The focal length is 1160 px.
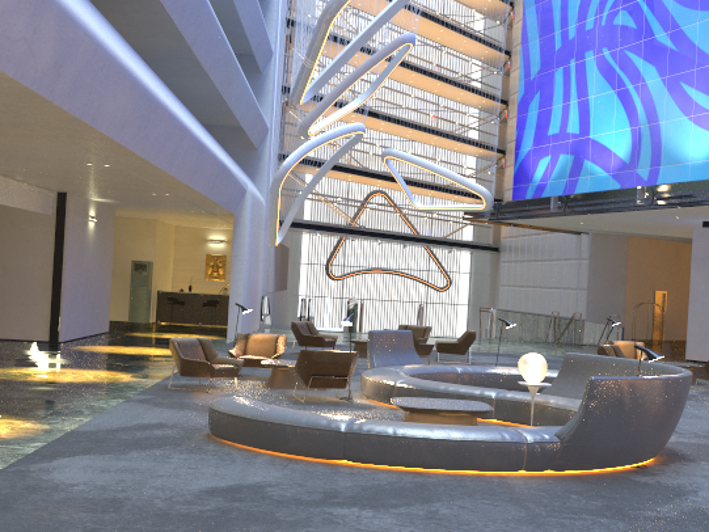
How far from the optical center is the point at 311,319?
131 ft

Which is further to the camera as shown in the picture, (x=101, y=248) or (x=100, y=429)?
(x=101, y=248)

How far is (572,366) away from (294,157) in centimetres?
1878

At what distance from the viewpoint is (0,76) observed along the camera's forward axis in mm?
10675

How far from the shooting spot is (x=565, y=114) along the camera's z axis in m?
38.4

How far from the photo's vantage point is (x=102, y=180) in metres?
22.6

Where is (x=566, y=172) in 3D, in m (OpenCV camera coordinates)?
(7.01, -3.09, 38.11)

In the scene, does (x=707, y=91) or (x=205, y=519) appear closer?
(x=205, y=519)

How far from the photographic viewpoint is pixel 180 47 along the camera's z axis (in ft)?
85.4

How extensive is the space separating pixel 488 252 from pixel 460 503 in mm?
53009

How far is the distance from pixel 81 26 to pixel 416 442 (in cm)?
532

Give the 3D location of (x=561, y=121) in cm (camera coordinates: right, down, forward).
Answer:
(693, -484, 3868)

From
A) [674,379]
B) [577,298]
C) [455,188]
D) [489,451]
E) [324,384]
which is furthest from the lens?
[455,188]

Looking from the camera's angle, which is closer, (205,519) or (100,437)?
(205,519)

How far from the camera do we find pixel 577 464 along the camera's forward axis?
37.1 ft

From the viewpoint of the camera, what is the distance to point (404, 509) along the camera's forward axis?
918 centimetres

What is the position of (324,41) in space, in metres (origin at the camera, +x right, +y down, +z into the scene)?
(-0.64, -4.86, 25.26)

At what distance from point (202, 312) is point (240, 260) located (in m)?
7.48

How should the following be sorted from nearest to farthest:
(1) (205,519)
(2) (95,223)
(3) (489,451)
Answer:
(1) (205,519) < (3) (489,451) < (2) (95,223)

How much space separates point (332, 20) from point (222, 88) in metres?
4.05

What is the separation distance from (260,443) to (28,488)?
2906 mm

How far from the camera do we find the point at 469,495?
9905 millimetres

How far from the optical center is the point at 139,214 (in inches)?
1410
